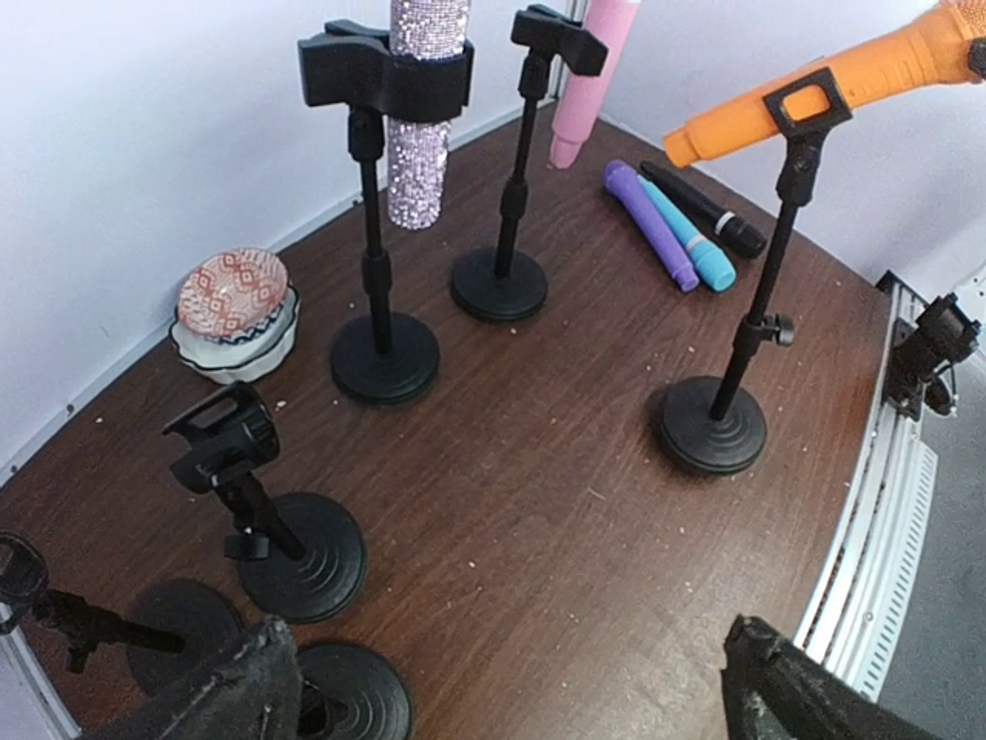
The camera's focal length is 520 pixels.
the glitter mic at 425,26 horizontal side vs hand: Left.
jaw tips to the pink mic at 583,91 forward along the approach axis: 0.347 m.
side offset from the gripper to the pink mic at 583,91: Right: 0.053 m.
the glitter mic at 425,26 forward offset from fingertips along the gripper's pointing direction: 0.203 m.
the glitter mic at 425,26 vertical offset from gripper line, gripper frame: Up: 0.160 m.
